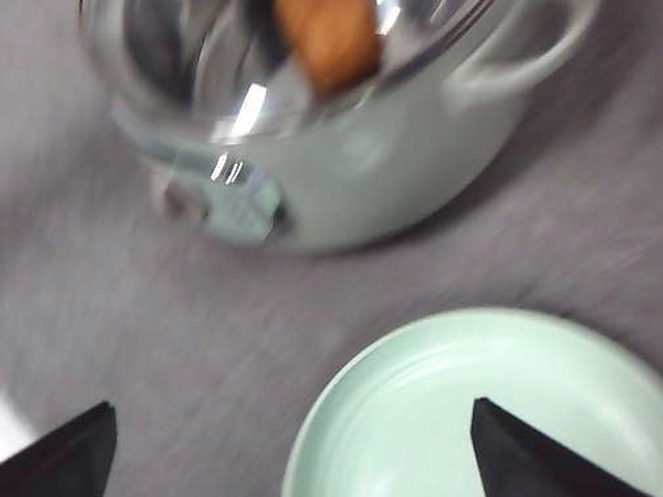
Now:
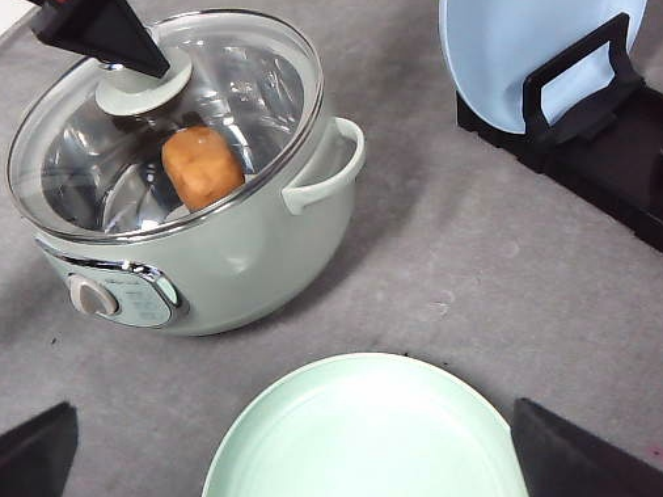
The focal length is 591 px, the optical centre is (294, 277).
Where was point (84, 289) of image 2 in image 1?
[168, 191]
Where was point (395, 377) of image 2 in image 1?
[557, 348]
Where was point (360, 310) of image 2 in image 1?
[515, 242]
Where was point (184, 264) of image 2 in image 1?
[294, 172]
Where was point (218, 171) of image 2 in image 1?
[349, 31]
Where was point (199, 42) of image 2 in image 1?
out of view
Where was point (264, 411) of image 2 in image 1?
[375, 364]
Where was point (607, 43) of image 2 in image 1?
out of view
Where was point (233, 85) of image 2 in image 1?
out of view
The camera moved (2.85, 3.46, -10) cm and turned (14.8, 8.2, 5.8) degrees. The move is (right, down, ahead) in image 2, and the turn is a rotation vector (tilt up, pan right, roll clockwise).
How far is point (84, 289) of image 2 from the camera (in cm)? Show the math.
Match in image 1: (168, 191)
Lens distortion: small
Corrected for the turn = (168, 191) rotated by (-14.8, -8.2, -5.8) degrees = (75, 362)
Shift in y = 362 - 289 = 73 px
Pixels from centre = 362 - 277 = 85 px
Depth = (focal length * move down - pixels from centre * move ahead) / shift = (591 * 3.46 - 85 * (-10)) / 73 = (2044.86 - (-850)) / 73 = 2894.86 / 73 = 39.7 cm
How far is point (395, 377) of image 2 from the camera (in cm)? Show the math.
Match in image 1: (557, 348)
Lens distortion: small
Corrected for the turn = (557, 348) rotated by (-14.8, -8.2, -5.8) degrees = (487, 479)
Shift in y = 479 - 377 = 102 px
Pixels from centre = 479 - 277 = 202 px
Depth = (focal length * move down - pixels from centre * move ahead) / shift = (591 * 3.46 - 202 * (-10)) / 102 = (2044.86 - (-2020)) / 102 = 4064.86 / 102 = 39.9 cm
